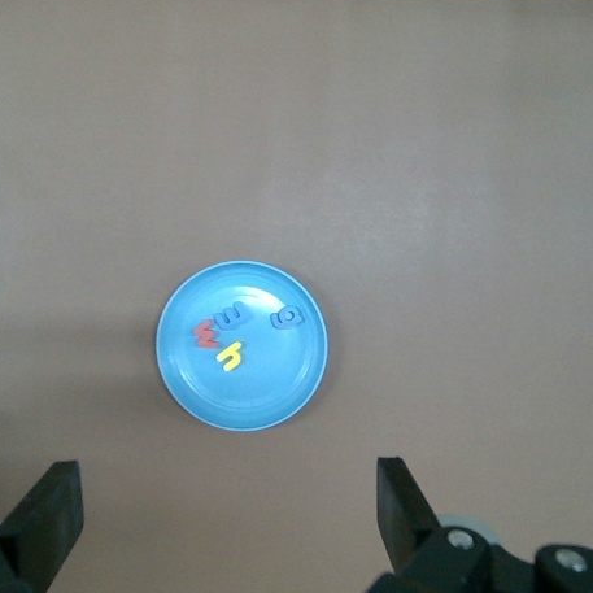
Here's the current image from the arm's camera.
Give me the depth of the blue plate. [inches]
23

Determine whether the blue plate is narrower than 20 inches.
yes

